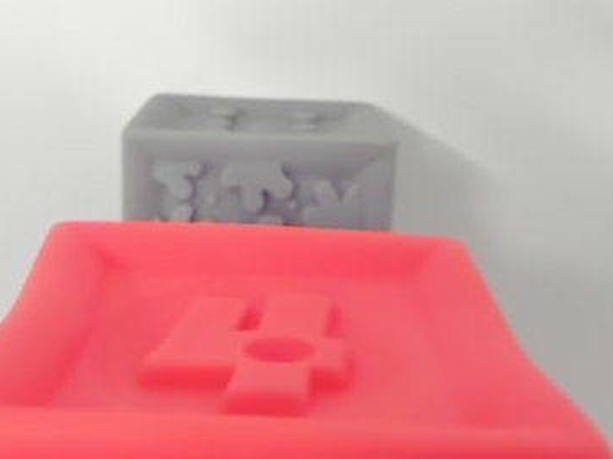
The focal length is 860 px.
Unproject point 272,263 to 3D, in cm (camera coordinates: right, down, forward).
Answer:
(-0.4, 0.4, 10.3)

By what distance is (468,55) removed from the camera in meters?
0.220

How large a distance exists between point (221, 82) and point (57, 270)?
0.431 ft

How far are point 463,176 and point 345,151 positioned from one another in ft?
0.215

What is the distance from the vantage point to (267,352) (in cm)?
8.4

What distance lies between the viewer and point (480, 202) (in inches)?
9.09

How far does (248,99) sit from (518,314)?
94mm

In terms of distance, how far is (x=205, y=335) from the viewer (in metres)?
0.085

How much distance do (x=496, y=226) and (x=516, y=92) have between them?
35 millimetres

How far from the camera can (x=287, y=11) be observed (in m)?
0.215

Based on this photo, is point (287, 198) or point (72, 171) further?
point (72, 171)

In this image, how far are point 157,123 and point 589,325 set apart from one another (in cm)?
13.4

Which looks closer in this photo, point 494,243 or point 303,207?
point 303,207

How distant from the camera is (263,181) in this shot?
174 mm

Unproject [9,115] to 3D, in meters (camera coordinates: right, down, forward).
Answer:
(-0.076, -0.029, 0.219)

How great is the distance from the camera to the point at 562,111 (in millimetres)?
225

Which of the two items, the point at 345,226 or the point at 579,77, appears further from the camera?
the point at 579,77

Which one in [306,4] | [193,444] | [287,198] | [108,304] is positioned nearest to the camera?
[193,444]

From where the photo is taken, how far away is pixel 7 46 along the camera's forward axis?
0.214 metres

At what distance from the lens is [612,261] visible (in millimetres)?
237

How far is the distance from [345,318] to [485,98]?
142 millimetres

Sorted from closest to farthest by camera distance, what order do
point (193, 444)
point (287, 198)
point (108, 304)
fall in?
point (193, 444) < point (108, 304) < point (287, 198)

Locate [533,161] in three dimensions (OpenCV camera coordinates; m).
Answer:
(0.059, -0.018, 0.228)
